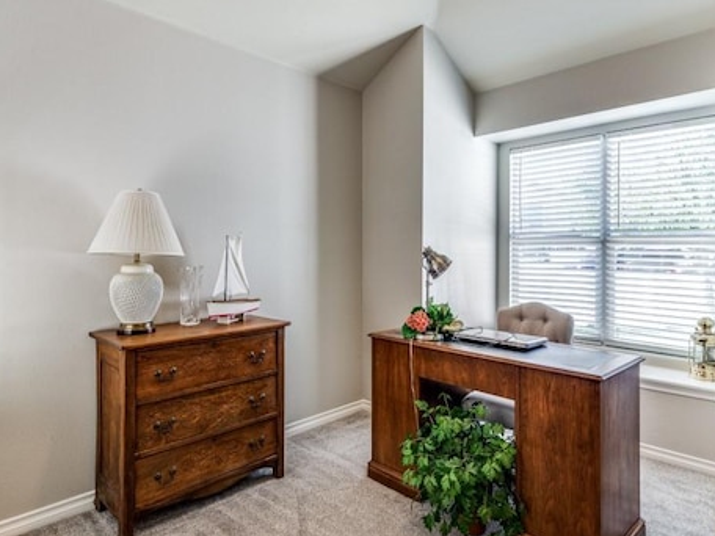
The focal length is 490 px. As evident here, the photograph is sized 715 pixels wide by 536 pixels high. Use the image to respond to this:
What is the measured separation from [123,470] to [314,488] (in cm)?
98

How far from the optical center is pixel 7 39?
6.78 feet

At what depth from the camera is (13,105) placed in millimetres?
2103

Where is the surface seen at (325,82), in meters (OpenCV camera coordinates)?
(-0.24, -1.37, 3.49)

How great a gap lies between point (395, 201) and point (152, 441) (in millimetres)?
2172

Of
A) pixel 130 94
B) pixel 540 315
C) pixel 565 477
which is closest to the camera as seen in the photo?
pixel 565 477

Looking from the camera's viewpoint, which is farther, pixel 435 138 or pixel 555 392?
pixel 435 138

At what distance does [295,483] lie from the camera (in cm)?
270

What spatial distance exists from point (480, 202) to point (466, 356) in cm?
198

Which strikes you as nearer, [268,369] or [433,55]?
[268,369]

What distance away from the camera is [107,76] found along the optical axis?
2390 mm

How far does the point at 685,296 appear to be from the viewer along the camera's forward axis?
10.8 feet

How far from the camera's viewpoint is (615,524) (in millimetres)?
1998

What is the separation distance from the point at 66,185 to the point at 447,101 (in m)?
2.54

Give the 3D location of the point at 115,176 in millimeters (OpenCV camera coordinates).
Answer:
(-1247, -475, 2446)

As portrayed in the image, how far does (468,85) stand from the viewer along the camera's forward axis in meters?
3.75

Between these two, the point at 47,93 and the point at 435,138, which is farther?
the point at 435,138

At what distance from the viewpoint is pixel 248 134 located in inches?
120

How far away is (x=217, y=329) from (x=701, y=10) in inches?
126

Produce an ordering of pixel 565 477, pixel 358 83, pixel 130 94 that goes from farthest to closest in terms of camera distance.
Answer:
pixel 358 83 > pixel 130 94 > pixel 565 477

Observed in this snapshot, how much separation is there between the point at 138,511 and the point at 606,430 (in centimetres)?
197

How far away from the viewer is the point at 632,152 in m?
3.45

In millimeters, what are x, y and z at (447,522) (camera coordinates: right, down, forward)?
(390, 1104, 2208)
